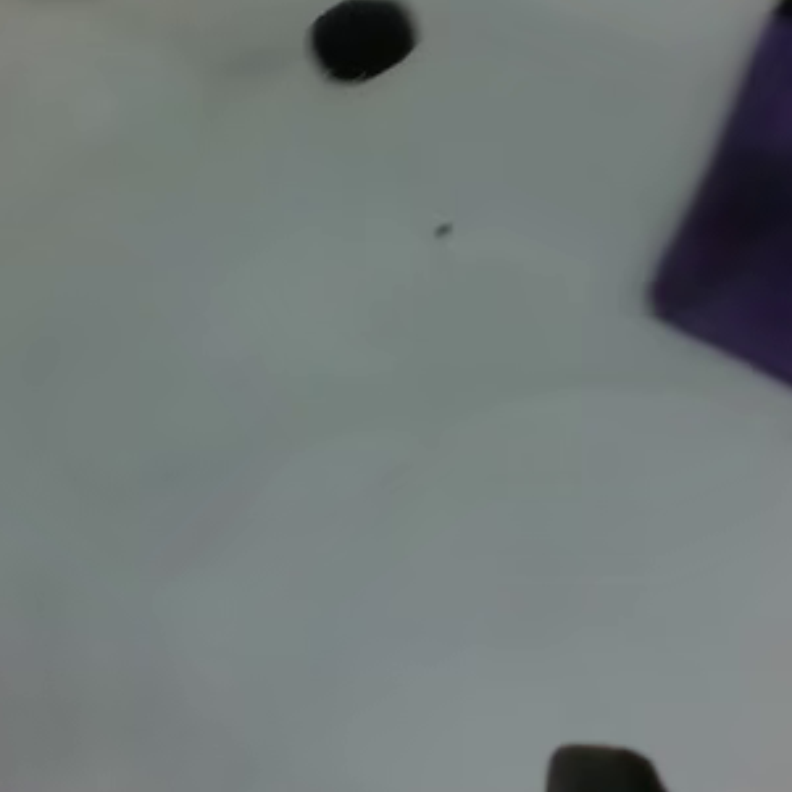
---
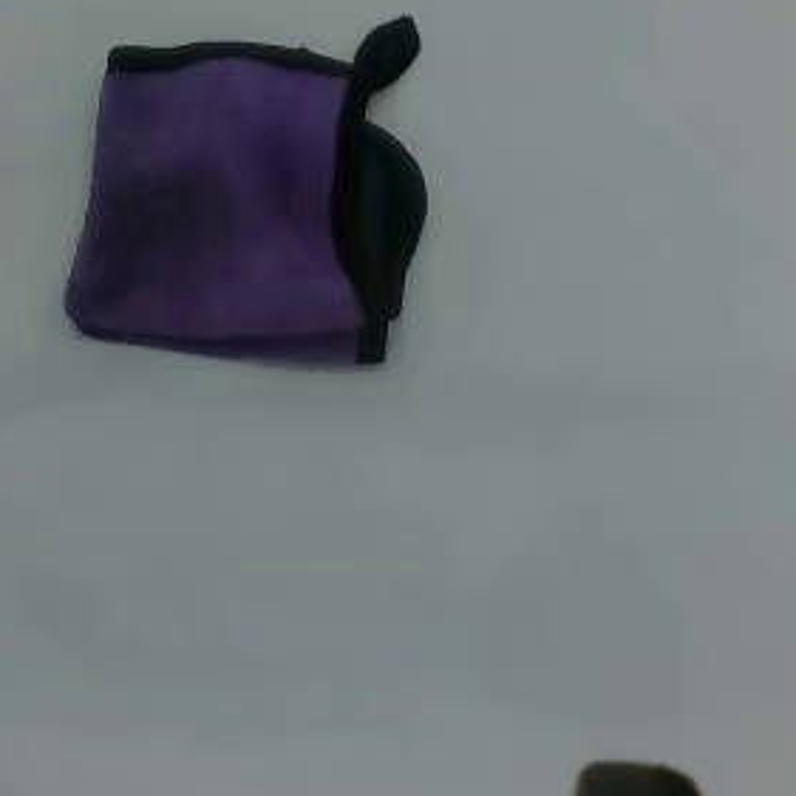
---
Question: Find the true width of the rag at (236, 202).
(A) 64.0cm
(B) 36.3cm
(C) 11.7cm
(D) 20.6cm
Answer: C

